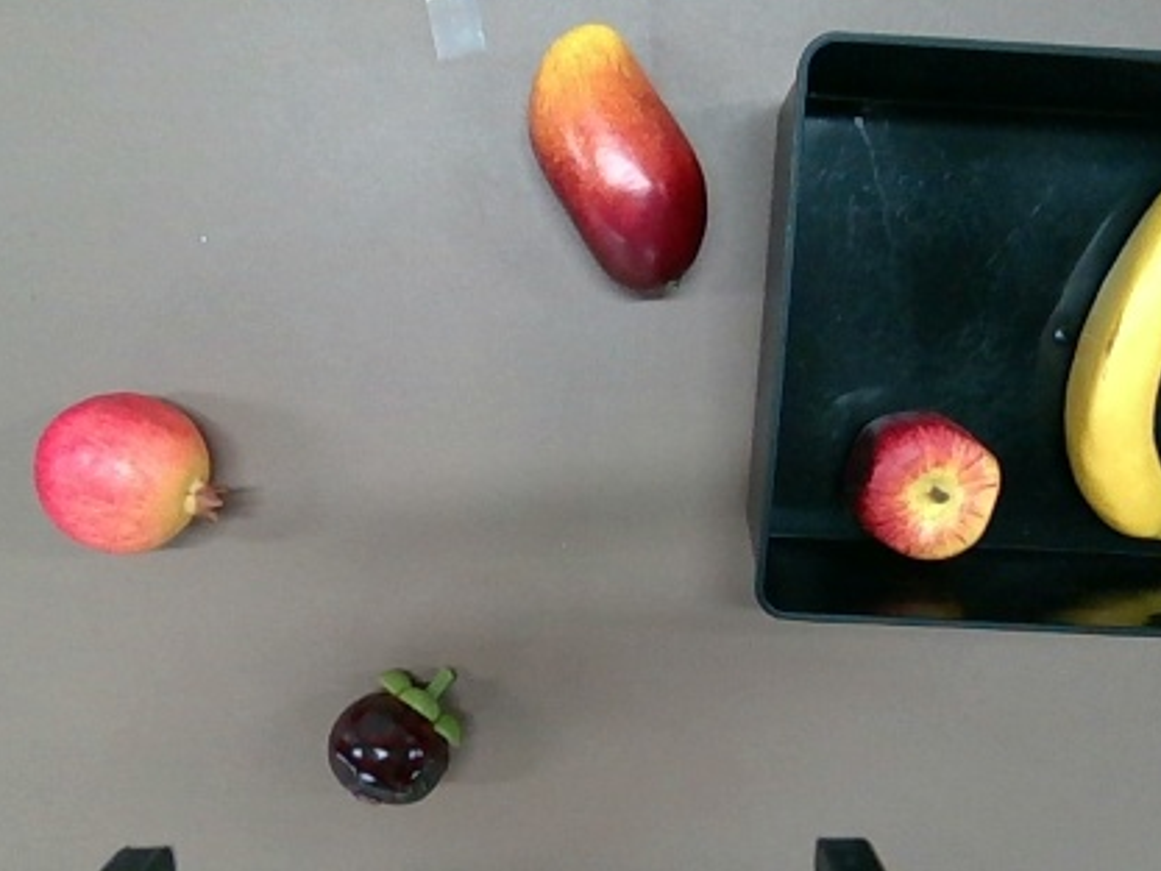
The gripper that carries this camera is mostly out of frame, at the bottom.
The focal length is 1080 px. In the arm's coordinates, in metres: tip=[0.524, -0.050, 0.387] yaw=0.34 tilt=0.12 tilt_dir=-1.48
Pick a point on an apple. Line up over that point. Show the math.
Apple: pixel (925, 482)
Going straight down, the gripper lands at: (573, 424)
Error right in the image ~ 0.162 m
Error up in the image ~ -0.019 m
Image right, in the arm's axes = (cos(yaw), sin(yaw)) = (cos(0.34), sin(0.34)) = (0.943, 0.333)
Image up, in the arm's axes = (-sin(yaw), cos(yaw)) = (-0.333, 0.943)
Move = error right * image right + error up * image up = 0.162 * (0.943, 0.333) + (-0.019) * (-0.333, 0.943) = (0.159, 0.036) m
Goal = tip + move = (0.524, -0.050) + (0.159, 0.036) = (0.683, -0.014) m
Length of the move = sqrt(0.159**2 + 0.036**2) = 0.163 m
Lined up before the move (within 0.02 m)? 0.163 >= 0.02, so no
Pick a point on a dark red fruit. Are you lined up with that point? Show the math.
Dark red fruit: pixel (391, 741)
Going straight down, the gripper lands at: (573, 424)
Error right in the image ~ -0.092 m
Error up in the image ~ -0.150 m
Image right, in the arm's axes = (cos(yaw), sin(yaw)) = (cos(0.34), sin(0.34)) = (0.943, 0.333)
Image up, in the arm's axes = (-sin(yaw), cos(yaw)) = (-0.333, 0.943)
Move = error right * image right + error up * image up = -0.092 * (0.943, 0.333) + (-0.150) * (-0.333, 0.943) = (-0.037, -0.172) m
Goal = tip + move = (0.524, -0.050) + (-0.037, -0.172) = (0.487, -0.222) m
Length of the move = sqrt((-0.037)**2 + (-0.172)**2) = 0.176 m
Lined up (within 0.02 m)? 0.176 >= 0.02, so no
